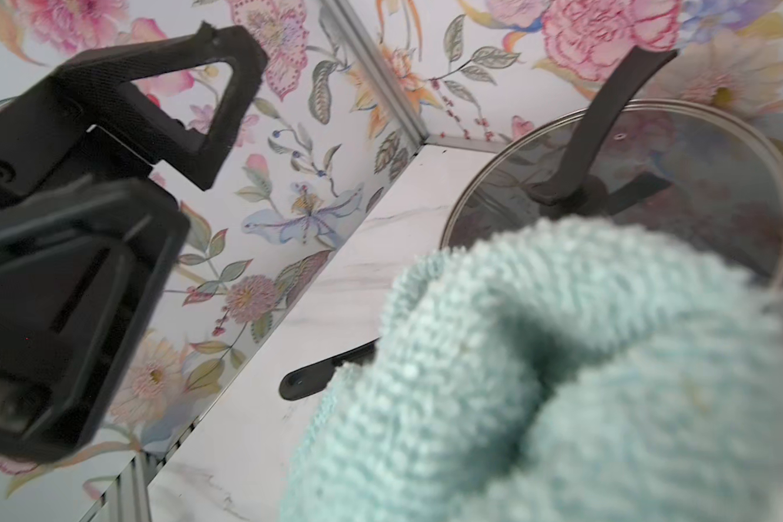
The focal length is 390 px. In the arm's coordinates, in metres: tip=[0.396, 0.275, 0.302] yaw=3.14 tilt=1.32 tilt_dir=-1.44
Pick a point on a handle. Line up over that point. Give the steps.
Handle: pixel (643, 63)
Going straight down, the gripper lands: below the picture
Error right in the picture ≈ 0.139 m
Error up in the picture ≈ 0.291 m
Picture right, in the arm's axes = (cos(yaw), sin(yaw)) = (cos(3.14), sin(3.14)) = (-1.000, 0.002)
Picture up, in the arm's axes = (-sin(yaw), cos(yaw)) = (-0.002, -1.000)
Move = error right · picture right + error up · picture up = 0.139 · (-1.000, 0.002) + 0.291 · (-0.002, -1.000) = (-0.140, -0.291) m
Target = tip + move = (0.396, 0.275) + (-0.140, -0.291) = (0.256, -0.016) m
Distance to move = √((-0.140)² + (-0.291)²) = 0.323 m
Lined up to begin with (within 0.02 m)? 0.323 ≥ 0.02, so no
